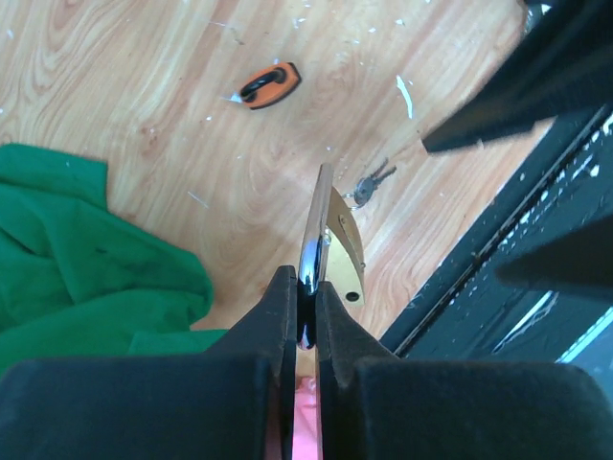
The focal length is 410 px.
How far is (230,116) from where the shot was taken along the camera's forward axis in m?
0.345

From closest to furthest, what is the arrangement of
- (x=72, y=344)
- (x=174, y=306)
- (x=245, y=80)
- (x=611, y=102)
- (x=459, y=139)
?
1. (x=611, y=102)
2. (x=459, y=139)
3. (x=72, y=344)
4. (x=245, y=80)
5. (x=174, y=306)

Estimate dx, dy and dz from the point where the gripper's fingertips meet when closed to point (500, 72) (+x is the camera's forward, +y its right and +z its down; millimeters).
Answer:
(7, 72, -80)

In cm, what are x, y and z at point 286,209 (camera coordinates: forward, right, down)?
(36.4, -1.7, -1.8)

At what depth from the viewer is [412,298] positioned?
0.379m

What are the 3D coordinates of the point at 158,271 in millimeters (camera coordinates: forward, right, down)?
(382, -136, 38)

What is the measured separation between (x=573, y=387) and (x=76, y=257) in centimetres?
40.1

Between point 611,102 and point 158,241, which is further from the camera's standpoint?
point 158,241

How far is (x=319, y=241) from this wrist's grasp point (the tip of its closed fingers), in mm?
22

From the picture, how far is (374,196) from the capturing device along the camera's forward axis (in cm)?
35.4

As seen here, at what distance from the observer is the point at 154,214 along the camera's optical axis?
376 millimetres

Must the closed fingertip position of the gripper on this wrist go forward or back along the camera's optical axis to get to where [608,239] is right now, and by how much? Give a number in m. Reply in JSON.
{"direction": "forward", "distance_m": 0.031}

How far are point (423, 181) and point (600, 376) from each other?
25.6cm

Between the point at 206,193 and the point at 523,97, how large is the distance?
0.922 ft

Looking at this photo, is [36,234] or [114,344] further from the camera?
[36,234]

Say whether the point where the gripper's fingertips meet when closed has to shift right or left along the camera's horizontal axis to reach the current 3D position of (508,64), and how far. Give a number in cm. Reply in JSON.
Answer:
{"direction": "right", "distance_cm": 7.5}

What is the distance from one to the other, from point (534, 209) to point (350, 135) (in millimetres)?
169

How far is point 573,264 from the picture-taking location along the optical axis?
18.1 cm

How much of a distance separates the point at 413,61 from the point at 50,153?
1.037 feet

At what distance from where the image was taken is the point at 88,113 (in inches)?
13.94

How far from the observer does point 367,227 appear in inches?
14.28

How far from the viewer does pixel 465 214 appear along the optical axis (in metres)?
0.351

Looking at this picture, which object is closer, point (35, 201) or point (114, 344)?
point (114, 344)

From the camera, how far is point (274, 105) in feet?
1.113

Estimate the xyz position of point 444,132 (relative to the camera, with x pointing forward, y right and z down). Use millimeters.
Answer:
(161, 54, -38)

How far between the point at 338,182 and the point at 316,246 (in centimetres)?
22.6

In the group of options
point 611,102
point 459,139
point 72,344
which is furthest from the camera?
point 72,344
